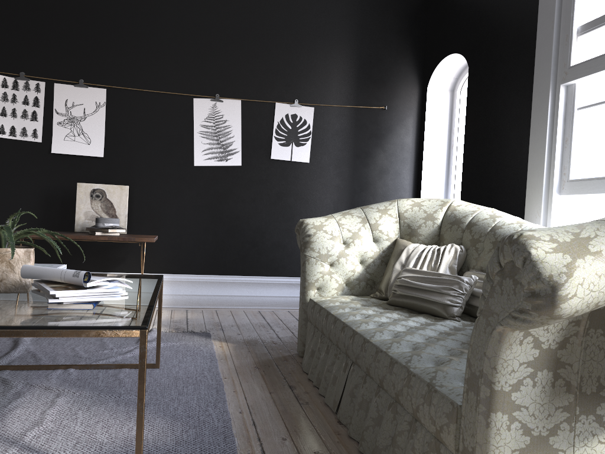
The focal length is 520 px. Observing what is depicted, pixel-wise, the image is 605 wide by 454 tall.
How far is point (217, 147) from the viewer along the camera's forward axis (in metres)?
5.20

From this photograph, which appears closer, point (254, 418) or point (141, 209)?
point (254, 418)

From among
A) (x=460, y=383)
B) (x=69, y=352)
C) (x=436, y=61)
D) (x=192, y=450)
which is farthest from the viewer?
(x=436, y=61)

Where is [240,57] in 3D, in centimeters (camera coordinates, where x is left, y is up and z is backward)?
(61, 179, -521)

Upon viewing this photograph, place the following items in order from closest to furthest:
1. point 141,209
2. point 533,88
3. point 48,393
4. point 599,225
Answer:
point 599,225 < point 48,393 < point 533,88 < point 141,209

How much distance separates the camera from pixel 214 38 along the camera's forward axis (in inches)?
203

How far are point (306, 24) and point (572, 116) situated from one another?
294 cm

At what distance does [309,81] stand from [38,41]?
8.42ft

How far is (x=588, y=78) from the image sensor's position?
3239 millimetres

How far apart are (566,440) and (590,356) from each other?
24cm

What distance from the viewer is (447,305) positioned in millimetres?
2751

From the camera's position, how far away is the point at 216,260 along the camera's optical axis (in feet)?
17.2

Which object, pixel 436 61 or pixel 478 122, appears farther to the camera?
pixel 436 61

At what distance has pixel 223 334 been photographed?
412cm

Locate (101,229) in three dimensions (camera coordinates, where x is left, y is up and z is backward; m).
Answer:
(1.68, 0.07, -4.39)

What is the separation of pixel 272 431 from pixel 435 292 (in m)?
1.15

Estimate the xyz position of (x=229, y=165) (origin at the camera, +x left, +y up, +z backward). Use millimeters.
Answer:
(729, 716, -5237)

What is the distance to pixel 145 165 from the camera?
5.06m

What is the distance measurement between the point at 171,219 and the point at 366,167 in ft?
6.86

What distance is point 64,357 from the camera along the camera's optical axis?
325 cm

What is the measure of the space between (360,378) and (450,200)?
5.55 ft

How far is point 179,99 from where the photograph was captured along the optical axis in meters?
5.10

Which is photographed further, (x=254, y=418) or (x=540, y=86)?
(x=540, y=86)
